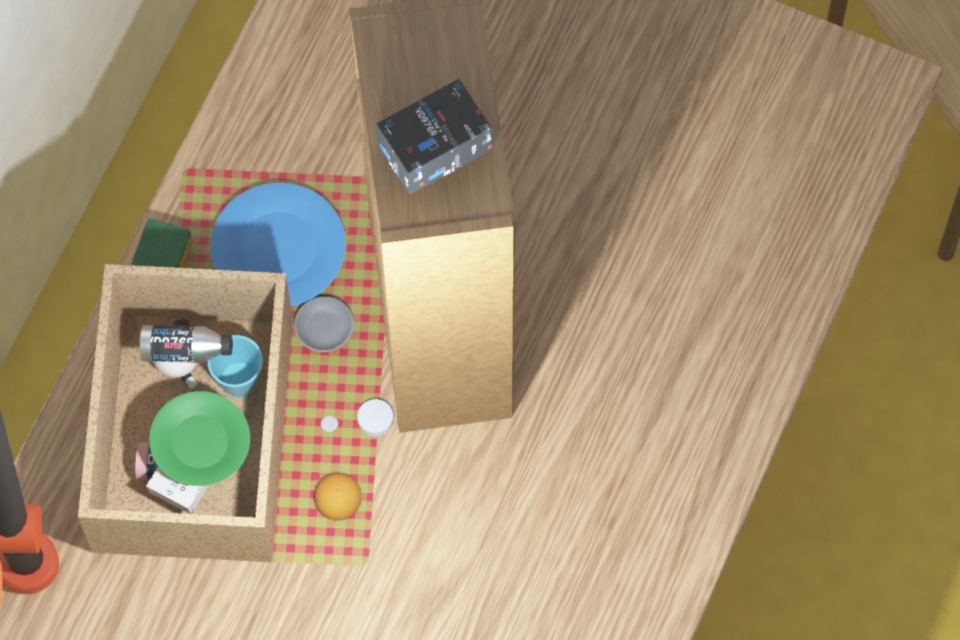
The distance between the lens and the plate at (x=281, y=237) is 16.2 feet.
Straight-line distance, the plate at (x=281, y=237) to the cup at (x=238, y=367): 0.7 feet.
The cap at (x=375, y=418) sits 15.8 feet from the camera.
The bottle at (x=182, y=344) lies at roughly 15.5 feet from the camera.
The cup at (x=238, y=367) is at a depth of 15.9 feet.
